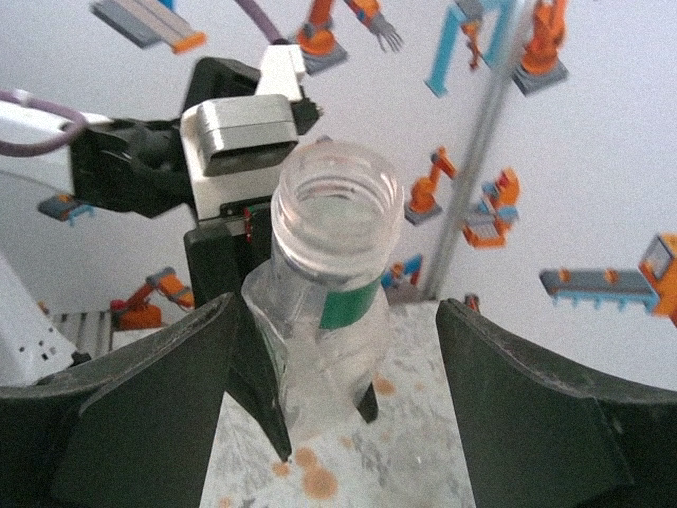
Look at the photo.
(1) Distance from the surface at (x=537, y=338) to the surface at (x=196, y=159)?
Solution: 79.4 centimetres
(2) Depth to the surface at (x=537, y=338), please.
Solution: 81.5 centimetres
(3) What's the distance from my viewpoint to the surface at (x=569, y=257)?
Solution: 75.2 centimetres
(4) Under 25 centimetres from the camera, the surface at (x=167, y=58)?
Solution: no
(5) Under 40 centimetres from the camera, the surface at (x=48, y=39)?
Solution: no
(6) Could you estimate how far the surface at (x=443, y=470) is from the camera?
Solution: 59.9 centimetres
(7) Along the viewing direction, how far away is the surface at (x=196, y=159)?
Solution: 20.4 centimetres
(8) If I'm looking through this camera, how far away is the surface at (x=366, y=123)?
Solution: 79.7 centimetres
